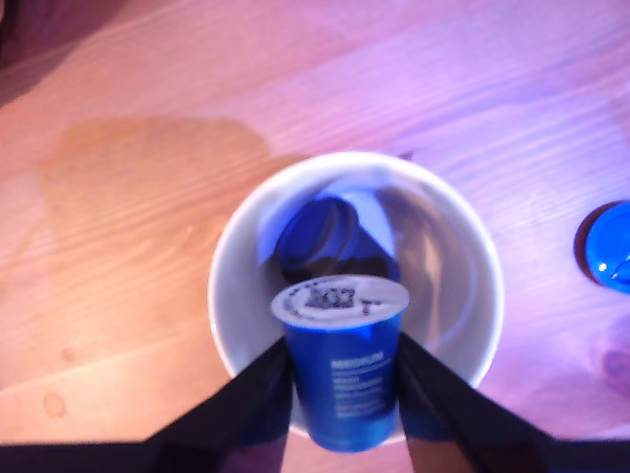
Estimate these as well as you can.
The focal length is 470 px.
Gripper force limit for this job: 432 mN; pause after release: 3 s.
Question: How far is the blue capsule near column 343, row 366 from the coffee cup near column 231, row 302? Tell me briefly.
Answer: Somewhere around 0.049 metres.

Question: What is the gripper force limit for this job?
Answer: The gripper force limit is 432 mN.

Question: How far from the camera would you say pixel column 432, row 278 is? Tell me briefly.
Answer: 0.194 metres, roughly.

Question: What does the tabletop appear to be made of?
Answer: Wood

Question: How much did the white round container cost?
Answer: Can't tell from the photo

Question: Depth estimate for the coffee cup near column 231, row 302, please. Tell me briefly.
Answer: 0.141 metres or so.

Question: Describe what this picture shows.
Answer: A dark gripper holds a small blue cup with a white lid over a round white container on a wooden surface, with a shiny blue object off to the right.

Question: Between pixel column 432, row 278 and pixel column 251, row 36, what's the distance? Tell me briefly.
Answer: 0.128 metres or so.

